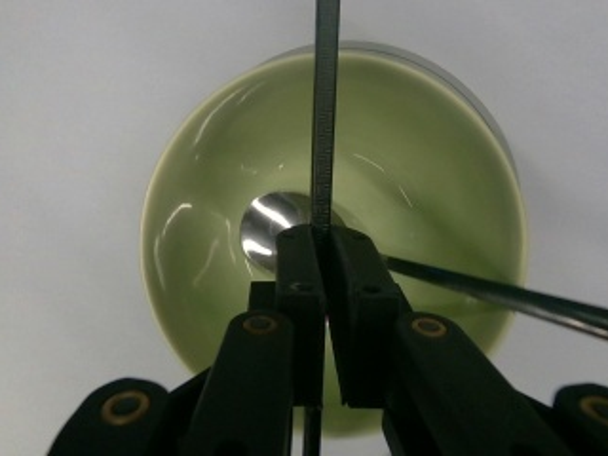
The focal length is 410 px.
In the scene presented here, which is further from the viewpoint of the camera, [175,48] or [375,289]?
[175,48]

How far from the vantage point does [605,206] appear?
0.191 metres

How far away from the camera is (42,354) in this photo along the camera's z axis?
0.689ft

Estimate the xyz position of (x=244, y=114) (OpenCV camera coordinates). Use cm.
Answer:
(-2.1, -4.0, 14.4)

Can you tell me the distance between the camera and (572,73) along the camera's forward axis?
0.188 metres

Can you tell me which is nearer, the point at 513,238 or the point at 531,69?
the point at 513,238

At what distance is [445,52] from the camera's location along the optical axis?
0.625 feet

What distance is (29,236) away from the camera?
0.207m

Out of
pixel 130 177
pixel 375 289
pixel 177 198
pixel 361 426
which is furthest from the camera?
pixel 130 177

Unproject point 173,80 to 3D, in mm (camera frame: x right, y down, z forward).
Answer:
(-64, -72, 198)

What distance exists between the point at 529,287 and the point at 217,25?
19.1cm

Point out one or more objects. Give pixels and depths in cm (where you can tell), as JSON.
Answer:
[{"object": "shiny spoon bowl", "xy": [270, 223]}, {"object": "rod", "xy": [327, 114], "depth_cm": 8.9}]

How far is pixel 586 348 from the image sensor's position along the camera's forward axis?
19.4cm

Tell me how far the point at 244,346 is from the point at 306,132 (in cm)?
12.2

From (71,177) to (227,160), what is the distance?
0.098 m

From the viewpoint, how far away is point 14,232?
20.8cm

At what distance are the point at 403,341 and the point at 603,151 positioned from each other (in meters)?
0.176

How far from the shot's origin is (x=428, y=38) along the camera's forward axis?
7.50 inches
